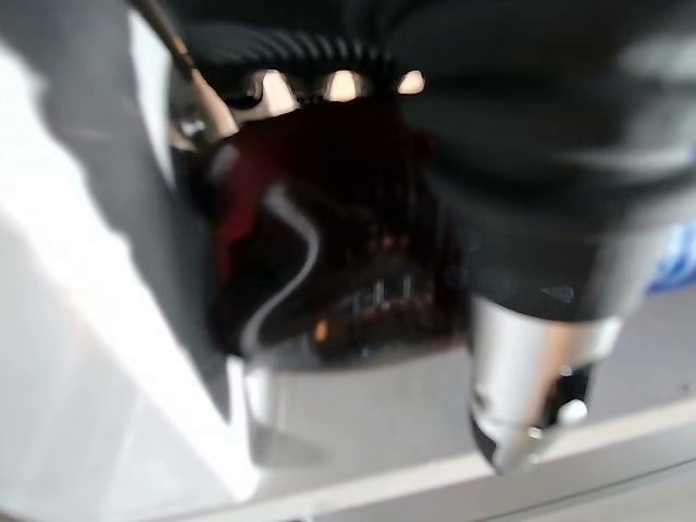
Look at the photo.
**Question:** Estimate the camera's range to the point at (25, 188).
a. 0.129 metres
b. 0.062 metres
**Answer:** b.

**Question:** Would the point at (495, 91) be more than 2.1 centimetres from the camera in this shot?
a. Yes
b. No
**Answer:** a.

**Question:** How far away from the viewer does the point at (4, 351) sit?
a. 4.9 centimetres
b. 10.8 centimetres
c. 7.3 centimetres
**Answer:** c.

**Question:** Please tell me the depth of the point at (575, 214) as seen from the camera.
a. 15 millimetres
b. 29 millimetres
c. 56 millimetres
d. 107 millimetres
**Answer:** c.

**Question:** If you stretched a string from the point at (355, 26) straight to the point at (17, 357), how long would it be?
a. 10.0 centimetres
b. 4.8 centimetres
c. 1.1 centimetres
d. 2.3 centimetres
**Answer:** a.

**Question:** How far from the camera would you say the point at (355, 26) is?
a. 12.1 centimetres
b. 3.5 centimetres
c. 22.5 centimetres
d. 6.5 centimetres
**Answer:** d.

